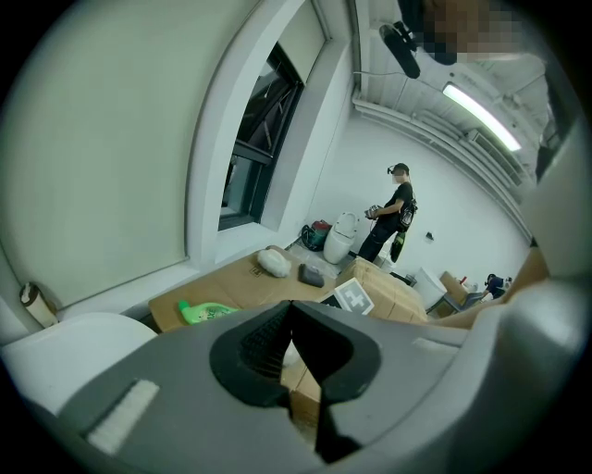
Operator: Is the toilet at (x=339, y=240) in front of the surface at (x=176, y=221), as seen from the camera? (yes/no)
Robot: No
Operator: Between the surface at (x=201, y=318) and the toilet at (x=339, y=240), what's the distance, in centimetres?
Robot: Approx. 207.8 centimetres
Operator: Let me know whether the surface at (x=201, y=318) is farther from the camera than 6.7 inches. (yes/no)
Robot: Yes
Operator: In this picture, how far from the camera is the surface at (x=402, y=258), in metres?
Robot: Approx. 2.359 metres
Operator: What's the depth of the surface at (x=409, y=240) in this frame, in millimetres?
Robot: Approx. 2243 millimetres
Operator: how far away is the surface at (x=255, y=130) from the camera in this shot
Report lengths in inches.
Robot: Approx. 45.7 inches
